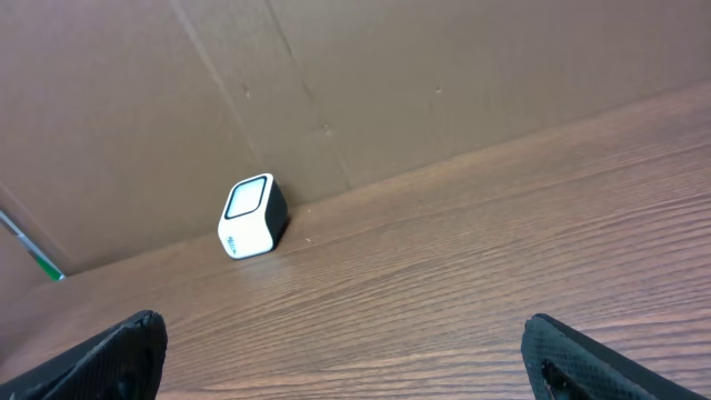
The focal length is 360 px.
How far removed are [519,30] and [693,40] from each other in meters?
0.222

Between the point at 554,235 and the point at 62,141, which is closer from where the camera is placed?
the point at 554,235

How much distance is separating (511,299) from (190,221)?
2.205 ft

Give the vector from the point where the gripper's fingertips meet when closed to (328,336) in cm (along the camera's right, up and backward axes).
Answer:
(-2.4, -10.2, -26.3)

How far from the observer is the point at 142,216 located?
0.789 meters

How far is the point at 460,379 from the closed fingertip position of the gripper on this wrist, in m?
0.214

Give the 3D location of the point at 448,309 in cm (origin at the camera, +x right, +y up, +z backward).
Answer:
(8.8, -10.1, -32.8)

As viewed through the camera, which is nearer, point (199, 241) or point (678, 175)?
point (678, 175)

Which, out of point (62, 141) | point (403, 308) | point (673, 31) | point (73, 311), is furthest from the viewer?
point (62, 141)

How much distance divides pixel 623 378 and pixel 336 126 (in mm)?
577

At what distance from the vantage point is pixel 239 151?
0.667 m

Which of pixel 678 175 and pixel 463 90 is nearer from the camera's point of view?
pixel 678 175

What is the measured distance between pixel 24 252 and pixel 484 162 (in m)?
1.132

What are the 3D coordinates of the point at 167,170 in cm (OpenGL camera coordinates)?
(-37.0, 5.6, -71.7)

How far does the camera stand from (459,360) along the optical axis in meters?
0.280

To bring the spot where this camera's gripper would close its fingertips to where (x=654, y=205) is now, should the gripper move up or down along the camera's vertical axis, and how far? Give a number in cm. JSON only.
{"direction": "up", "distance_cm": 2.9}

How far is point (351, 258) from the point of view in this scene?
46.3cm

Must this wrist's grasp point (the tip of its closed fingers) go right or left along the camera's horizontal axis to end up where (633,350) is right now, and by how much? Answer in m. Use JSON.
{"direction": "right", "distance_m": 0.187}

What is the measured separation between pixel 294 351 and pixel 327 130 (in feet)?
1.231

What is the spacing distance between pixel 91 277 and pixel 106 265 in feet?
0.125

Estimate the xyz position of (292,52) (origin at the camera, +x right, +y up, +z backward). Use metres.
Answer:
(-0.094, 0.229, -0.564)

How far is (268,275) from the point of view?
509 mm

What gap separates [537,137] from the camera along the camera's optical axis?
1.799 ft

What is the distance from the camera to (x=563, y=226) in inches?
14.27

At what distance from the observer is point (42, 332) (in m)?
0.643

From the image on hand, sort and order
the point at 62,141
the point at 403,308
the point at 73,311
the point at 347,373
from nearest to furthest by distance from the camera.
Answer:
the point at 347,373
the point at 403,308
the point at 73,311
the point at 62,141

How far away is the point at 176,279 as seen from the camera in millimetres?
617
